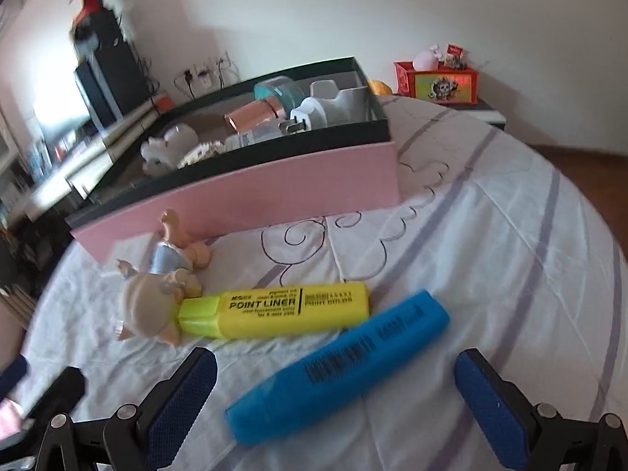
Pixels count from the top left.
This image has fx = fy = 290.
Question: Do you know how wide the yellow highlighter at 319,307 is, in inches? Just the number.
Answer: 0.9

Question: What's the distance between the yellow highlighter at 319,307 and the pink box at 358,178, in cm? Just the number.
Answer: 8.2

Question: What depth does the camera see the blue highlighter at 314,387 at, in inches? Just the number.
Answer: 4.1

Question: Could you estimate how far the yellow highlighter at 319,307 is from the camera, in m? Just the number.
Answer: 0.129

